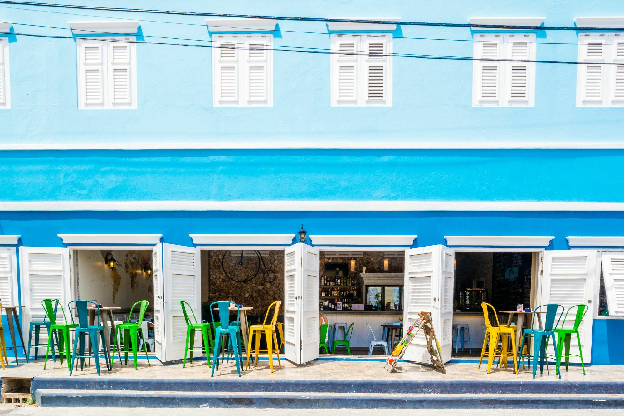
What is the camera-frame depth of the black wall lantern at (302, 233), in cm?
876.6
